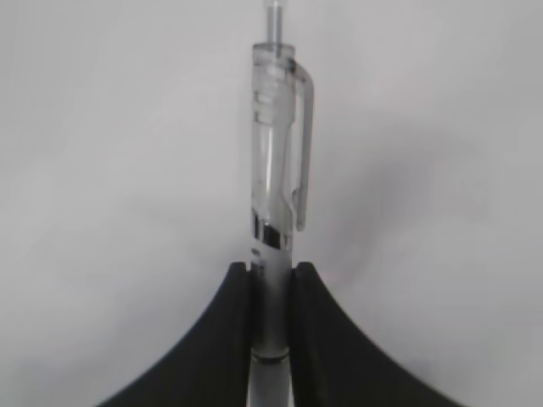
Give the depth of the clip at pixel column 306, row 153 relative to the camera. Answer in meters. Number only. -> 0.146
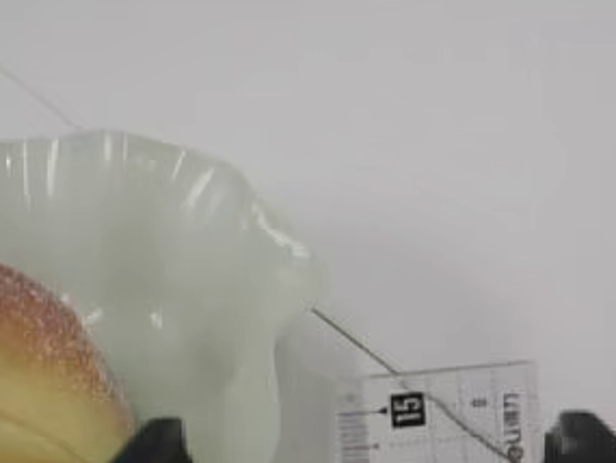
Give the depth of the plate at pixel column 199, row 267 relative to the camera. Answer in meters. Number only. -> 0.365
